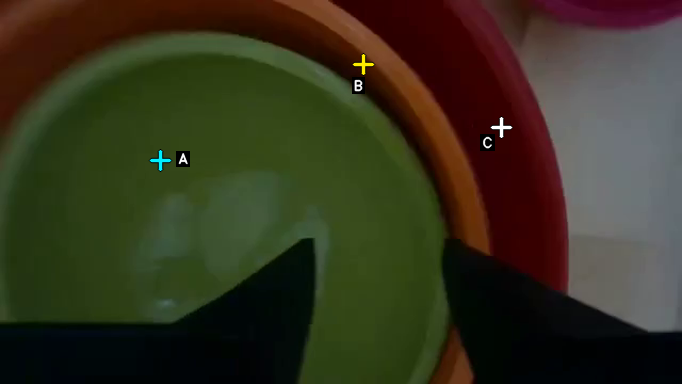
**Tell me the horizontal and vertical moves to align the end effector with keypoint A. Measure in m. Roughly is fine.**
That's 0.10 metres left and 0.01 metres up.

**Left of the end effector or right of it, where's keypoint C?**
Pretty sure it's right.

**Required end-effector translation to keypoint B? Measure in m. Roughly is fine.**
Go 0.00 metres left, 0.06 metres up and 0.03 metres forward.

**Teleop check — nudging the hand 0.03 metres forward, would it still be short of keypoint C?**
No.

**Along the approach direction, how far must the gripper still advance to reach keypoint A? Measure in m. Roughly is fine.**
Keypoint A: 0.07 metres.

